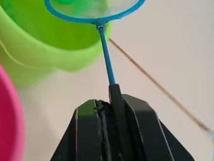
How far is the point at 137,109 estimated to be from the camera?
0.07 metres

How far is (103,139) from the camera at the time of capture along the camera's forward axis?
0.07 m

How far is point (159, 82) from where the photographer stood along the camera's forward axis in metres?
0.37

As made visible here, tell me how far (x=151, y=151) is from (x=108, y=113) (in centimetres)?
2.3

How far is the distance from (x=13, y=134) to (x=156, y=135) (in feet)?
0.31

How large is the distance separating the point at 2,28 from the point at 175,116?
28.7 cm

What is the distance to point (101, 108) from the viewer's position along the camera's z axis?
0.268ft

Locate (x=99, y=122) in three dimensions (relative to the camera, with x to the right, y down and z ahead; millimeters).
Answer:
(-2, 12, 74)

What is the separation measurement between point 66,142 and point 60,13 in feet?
0.41

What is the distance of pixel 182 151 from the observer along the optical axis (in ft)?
0.21

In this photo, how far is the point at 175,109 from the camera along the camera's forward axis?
377 millimetres

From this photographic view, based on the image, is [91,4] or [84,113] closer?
[84,113]

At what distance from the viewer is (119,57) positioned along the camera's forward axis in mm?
340

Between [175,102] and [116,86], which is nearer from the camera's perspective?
[116,86]

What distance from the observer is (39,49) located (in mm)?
158

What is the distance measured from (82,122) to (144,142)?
19 millimetres

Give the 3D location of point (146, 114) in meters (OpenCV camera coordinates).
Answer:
(0.011, 0.010, 0.072)

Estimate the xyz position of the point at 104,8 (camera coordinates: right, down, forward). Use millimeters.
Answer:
(-2, -50, 178)

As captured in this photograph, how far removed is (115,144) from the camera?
0.07 m

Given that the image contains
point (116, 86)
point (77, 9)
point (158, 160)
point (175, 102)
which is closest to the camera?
point (158, 160)

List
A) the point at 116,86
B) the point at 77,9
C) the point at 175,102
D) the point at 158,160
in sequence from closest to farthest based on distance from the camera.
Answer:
the point at 158,160 < the point at 116,86 < the point at 77,9 < the point at 175,102
